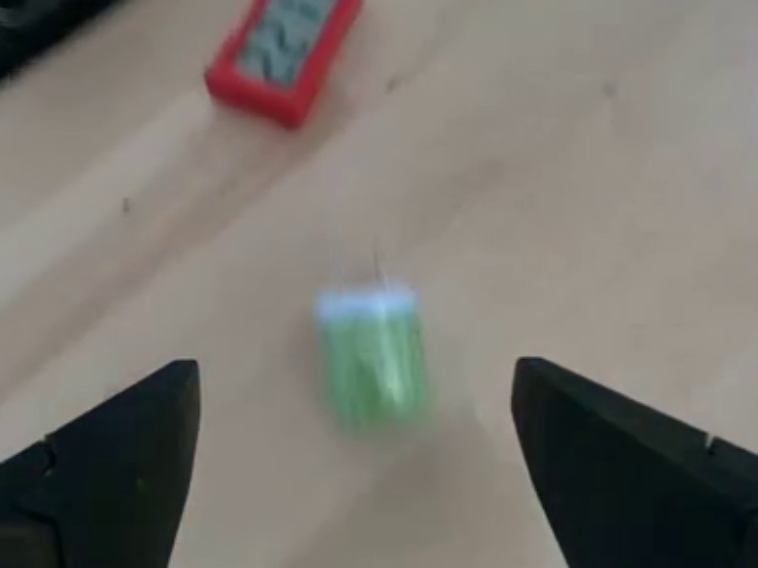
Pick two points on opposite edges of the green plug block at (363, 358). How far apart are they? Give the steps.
Actual size ≈ 2.8 cm
Opposite edges: (325, 364), (422, 350)
Size in pixels = √((422 − 325)² + (364 − 350)²) = 98 px
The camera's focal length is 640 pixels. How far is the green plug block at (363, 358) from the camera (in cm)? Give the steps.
Depth = focal length × actual size / size in pixels = 640 × 2.8 / 98 = 18.3 cm
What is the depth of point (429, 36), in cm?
23.3
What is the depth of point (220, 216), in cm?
21.6
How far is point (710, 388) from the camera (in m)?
0.200
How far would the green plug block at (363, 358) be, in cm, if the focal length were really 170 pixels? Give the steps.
Depth = focal length × actual size / size in pixels = 170 × 2.8 / 98 = 4.9 cm
